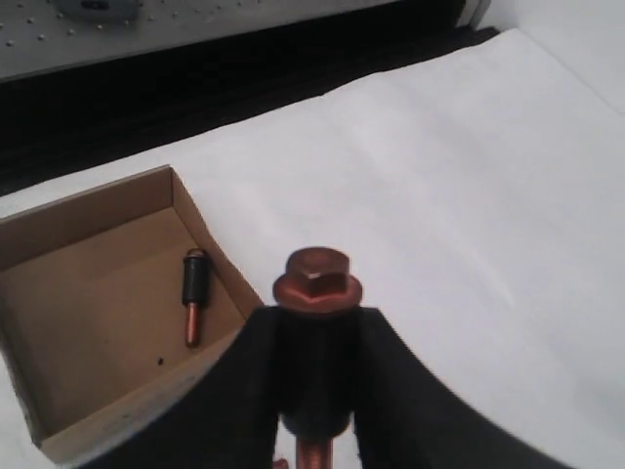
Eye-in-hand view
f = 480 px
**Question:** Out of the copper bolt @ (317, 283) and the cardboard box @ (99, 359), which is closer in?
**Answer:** the copper bolt

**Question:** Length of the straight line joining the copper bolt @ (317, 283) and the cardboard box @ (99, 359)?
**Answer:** approx. 300 millimeters

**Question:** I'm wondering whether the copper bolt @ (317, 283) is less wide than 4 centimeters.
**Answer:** yes

